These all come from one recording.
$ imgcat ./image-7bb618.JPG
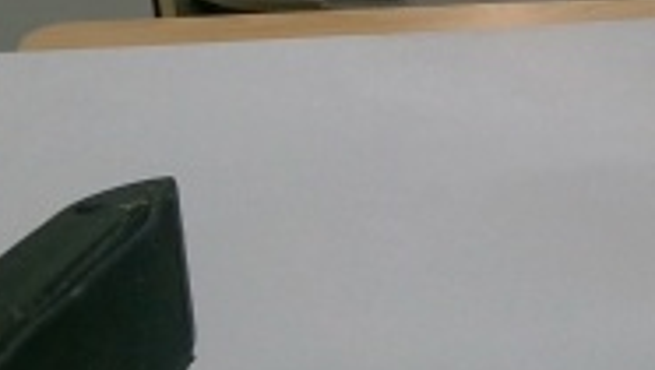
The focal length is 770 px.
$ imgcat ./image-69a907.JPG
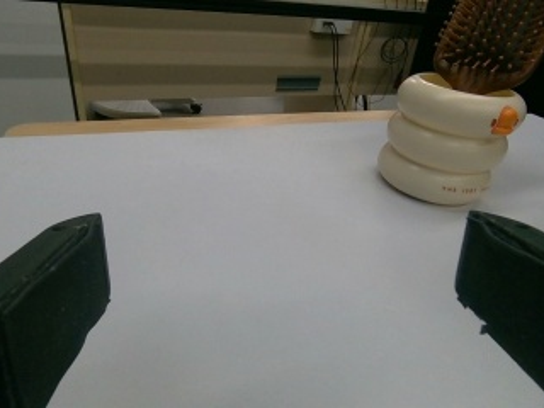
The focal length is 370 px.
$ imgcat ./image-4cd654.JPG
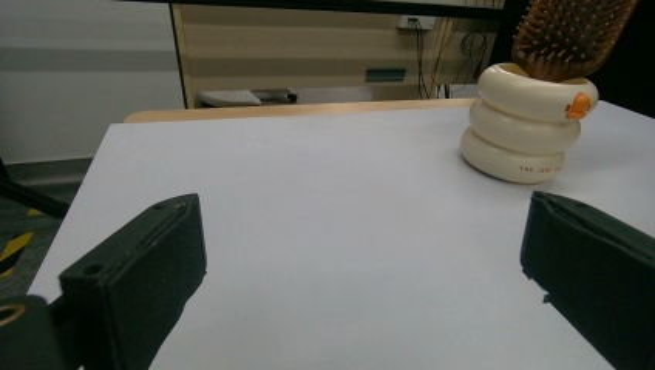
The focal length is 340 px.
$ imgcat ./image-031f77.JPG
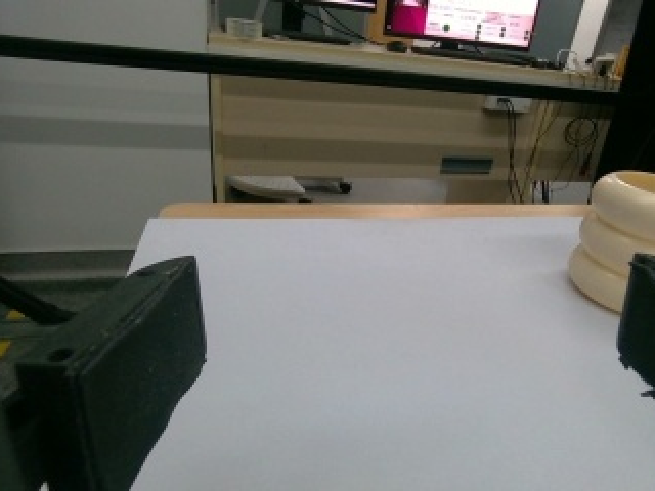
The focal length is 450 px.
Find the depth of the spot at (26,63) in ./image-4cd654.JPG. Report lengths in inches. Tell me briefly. The camera is 43.3 inches from the spot at (26,63) in ./image-4cd654.JPG.
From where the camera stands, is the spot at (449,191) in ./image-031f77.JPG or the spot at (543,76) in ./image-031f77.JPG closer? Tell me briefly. Looks like the spot at (543,76) in ./image-031f77.JPG.
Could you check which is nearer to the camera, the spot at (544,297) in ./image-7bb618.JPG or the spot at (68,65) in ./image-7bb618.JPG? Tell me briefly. The spot at (544,297) in ./image-7bb618.JPG, it seems.
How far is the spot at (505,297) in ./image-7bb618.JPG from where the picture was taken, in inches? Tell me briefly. 10.0 inches from the camera.
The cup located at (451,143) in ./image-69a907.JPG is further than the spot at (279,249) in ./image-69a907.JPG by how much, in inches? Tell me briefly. Around 2.0 inches deeper.
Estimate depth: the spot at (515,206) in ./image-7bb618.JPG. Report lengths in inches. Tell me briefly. 11.8 inches.
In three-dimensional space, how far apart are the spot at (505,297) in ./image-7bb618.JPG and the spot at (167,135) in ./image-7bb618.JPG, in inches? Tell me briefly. roughly 6.7 inches
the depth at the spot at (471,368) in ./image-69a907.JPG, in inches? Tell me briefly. Somewhere near 8.0 inches.
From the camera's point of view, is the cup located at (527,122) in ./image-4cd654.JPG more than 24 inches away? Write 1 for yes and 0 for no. 0
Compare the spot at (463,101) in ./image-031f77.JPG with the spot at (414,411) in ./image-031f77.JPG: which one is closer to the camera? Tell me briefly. Looks like the spot at (414,411) in ./image-031f77.JPG.
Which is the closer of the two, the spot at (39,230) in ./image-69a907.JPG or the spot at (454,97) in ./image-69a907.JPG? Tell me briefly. The closer one is the spot at (39,230) in ./image-69a907.JPG.
